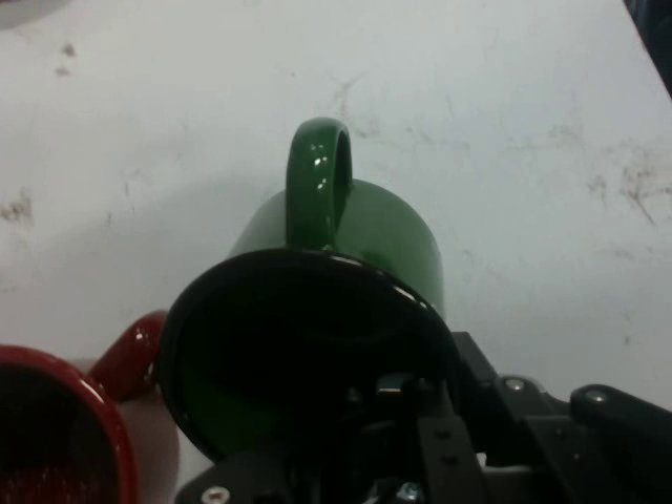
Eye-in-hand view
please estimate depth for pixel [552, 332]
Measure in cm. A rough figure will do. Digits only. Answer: 30
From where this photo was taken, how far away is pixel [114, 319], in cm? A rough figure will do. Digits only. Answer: 30
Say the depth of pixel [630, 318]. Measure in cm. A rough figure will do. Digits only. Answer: 30
